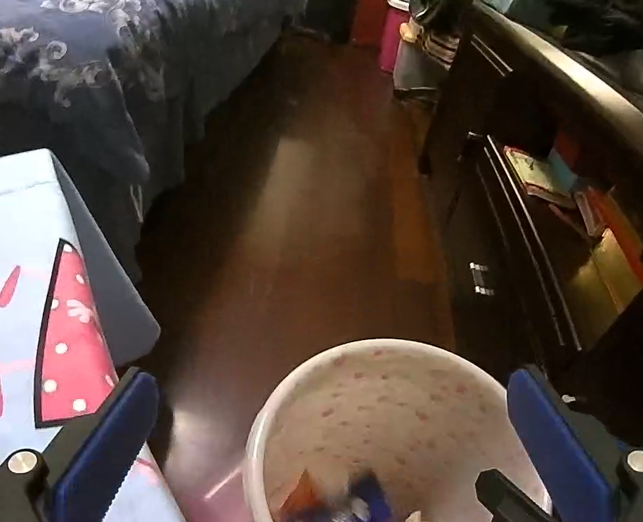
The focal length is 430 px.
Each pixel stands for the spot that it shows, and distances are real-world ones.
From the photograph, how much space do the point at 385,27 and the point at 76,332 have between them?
2.523 m

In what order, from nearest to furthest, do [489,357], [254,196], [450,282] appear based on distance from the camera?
[489,357], [450,282], [254,196]

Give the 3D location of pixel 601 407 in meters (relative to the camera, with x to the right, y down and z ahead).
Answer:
(0.314, 0.168, 0.391)

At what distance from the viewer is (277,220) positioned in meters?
1.109

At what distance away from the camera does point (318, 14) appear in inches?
93.04

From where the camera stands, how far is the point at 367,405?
0.381 meters

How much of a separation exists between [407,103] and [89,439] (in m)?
2.102

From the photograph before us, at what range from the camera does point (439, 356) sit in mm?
330

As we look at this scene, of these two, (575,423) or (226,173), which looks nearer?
(575,423)

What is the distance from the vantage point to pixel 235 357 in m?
0.791

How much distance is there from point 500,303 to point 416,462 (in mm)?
392

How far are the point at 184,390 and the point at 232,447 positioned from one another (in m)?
0.136

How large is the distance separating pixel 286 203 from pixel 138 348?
2.278ft

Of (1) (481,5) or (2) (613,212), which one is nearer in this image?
(2) (613,212)

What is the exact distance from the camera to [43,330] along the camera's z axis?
0.184 metres

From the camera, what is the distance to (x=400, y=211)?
4.119 feet

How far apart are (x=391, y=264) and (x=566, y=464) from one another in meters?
1.010

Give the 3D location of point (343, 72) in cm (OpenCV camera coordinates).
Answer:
(11.6, -98.4, 210.3)

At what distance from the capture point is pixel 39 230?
0.759ft

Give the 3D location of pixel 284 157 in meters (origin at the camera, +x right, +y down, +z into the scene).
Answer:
(-0.120, -0.329, 1.345)

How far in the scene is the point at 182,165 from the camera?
85.0 cm

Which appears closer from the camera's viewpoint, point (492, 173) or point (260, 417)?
point (260, 417)

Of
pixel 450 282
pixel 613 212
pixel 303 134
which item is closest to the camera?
pixel 613 212
